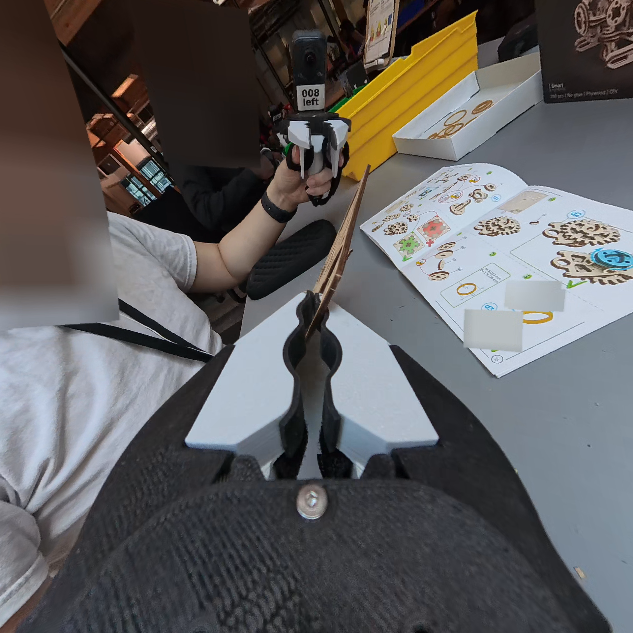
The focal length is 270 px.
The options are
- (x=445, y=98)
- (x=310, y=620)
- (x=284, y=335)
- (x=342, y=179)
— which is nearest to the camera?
(x=310, y=620)

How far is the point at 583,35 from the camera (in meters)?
0.256

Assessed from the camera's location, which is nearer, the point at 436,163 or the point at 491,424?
the point at 491,424

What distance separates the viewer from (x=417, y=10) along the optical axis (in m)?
2.891

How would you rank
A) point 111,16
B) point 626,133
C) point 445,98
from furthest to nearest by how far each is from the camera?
point 111,16 → point 445,98 → point 626,133

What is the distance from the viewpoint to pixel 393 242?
0.980 ft

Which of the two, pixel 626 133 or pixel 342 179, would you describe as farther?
pixel 342 179

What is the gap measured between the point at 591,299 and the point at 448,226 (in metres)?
0.143

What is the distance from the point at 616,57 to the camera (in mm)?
244

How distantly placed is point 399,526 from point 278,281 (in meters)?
0.397

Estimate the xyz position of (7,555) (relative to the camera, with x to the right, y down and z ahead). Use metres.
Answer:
(-0.220, 0.170, 0.189)

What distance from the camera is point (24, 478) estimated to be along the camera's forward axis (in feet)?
0.709

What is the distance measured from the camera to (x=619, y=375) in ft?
0.442

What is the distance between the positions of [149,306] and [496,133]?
522mm

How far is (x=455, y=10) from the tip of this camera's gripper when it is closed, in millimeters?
4262

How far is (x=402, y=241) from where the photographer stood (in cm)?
29.4

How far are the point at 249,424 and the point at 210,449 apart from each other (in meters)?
0.010

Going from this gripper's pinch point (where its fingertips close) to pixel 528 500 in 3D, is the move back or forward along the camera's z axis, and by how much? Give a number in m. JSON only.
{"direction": "back", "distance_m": 0.099}

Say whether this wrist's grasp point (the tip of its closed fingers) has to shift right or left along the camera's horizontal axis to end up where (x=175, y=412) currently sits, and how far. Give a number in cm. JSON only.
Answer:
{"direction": "left", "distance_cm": 3.6}

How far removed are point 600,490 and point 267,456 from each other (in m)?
0.148

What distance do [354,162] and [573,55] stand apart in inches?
12.01

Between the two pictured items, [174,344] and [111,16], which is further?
[111,16]

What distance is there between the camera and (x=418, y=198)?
336mm

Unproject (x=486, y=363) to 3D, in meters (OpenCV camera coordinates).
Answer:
(0.111, 0.031, 0.174)

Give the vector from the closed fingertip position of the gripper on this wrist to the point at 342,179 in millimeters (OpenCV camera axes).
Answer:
(62, -301, 457)

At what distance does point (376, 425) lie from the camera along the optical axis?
0.223 ft

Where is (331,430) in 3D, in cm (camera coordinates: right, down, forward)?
(0.4, 3.2, 7.5)
